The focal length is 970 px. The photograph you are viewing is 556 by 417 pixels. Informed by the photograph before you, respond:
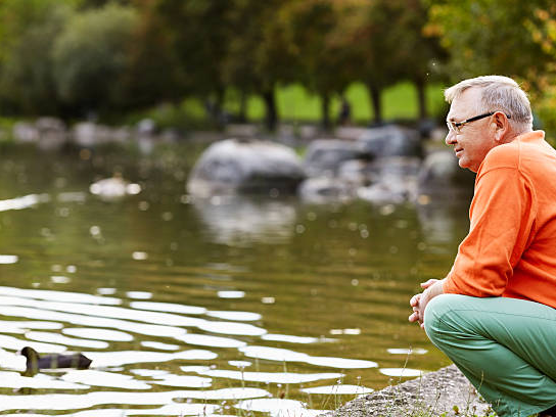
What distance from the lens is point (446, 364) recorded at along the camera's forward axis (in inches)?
288

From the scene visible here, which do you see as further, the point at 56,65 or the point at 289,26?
the point at 56,65

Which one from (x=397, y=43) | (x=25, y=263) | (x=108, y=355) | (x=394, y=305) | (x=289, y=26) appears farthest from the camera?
(x=289, y=26)

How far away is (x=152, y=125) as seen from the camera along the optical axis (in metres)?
67.1

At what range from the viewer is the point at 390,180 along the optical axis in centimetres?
2803

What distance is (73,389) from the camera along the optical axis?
625 cm

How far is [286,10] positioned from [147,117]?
2123cm

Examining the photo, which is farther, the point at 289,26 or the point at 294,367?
the point at 289,26

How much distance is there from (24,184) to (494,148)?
896 inches

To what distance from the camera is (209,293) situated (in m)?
10.2

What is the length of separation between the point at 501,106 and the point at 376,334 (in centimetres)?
412

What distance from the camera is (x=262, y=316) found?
9024 millimetres

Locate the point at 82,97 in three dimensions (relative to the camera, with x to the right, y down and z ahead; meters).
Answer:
(-14.63, -8.29, 72.52)

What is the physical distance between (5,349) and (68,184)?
19.4m

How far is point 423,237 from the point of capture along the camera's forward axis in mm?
15935

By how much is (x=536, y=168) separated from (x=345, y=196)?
2034 centimetres

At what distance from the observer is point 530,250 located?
4.44m

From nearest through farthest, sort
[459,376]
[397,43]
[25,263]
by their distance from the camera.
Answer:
1. [459,376]
2. [25,263]
3. [397,43]

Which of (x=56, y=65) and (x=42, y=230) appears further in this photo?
(x=56, y=65)

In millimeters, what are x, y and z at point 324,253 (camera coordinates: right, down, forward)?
(660, 645, 13757)

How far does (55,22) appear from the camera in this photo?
79832 mm

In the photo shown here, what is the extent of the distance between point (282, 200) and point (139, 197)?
341cm

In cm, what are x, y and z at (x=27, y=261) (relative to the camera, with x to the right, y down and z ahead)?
(-318, 67, 1232)
